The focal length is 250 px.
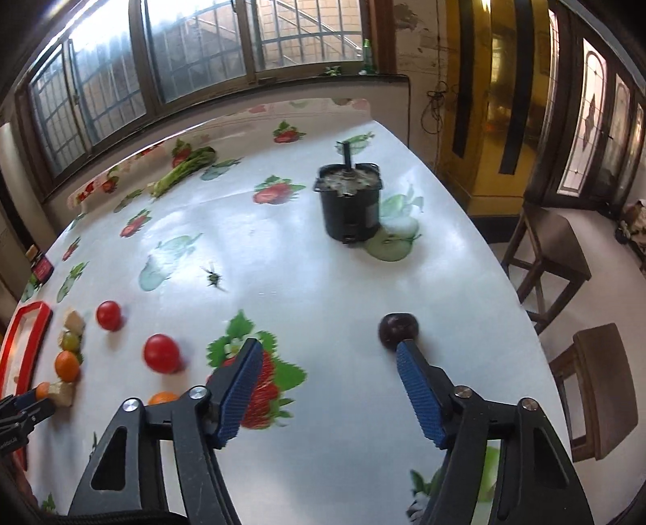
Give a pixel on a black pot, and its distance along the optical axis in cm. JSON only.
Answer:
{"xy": [350, 209], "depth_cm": 21.5}

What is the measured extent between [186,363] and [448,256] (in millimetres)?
229

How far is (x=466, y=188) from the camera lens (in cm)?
110.9

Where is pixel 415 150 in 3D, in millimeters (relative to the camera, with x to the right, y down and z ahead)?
(512, -637, 1241)

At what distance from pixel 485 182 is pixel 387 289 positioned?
3.903 ft

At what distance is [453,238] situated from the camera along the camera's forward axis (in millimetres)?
188

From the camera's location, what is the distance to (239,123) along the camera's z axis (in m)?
0.499

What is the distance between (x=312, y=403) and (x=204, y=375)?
0.085m

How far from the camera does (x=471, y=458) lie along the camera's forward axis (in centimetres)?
4.0

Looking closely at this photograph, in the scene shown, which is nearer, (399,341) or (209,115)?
(399,341)

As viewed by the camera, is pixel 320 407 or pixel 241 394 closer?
pixel 241 394

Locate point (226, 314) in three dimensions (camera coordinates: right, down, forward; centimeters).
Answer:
(-8.1, 4.3, 19.6)

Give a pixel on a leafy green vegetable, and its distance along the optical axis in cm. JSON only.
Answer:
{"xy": [187, 171], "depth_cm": 44.0}

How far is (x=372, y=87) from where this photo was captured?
1002 millimetres

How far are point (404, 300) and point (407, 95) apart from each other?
50.48 inches

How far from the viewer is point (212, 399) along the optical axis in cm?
6.7

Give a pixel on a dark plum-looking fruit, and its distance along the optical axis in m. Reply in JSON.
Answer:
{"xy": [398, 329], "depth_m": 0.151}

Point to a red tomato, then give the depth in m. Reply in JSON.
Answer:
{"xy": [161, 352], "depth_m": 0.149}

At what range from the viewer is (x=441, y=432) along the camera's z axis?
58mm

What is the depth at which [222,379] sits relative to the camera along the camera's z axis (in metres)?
0.078

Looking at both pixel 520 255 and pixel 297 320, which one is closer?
pixel 297 320
